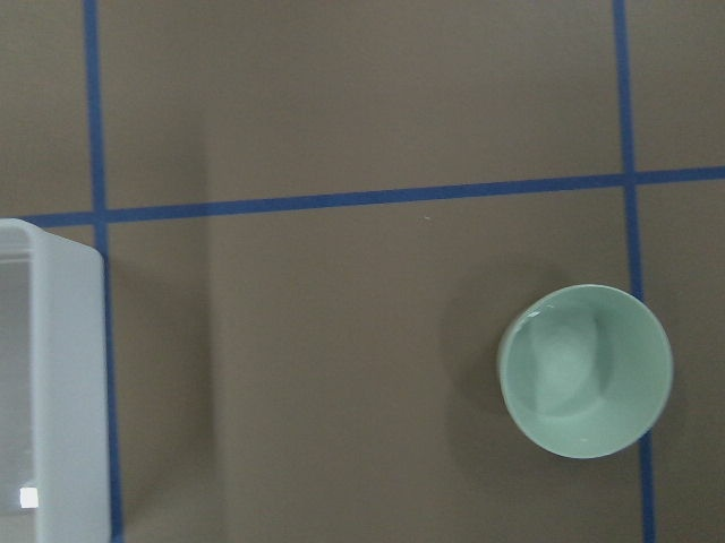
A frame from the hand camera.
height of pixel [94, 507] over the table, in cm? ~2.7 centimetres
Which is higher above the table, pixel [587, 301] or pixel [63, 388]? Pixel [63, 388]
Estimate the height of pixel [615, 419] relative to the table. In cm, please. ~2.4 centimetres
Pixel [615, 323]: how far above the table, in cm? ~1.7 centimetres
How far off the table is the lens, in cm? ~39.2 centimetres
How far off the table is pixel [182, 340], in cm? ~0.0 centimetres
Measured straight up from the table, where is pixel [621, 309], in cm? ~2.9 centimetres
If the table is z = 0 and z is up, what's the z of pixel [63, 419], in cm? ~6.8 centimetres
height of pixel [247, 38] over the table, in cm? ~0.0 centimetres
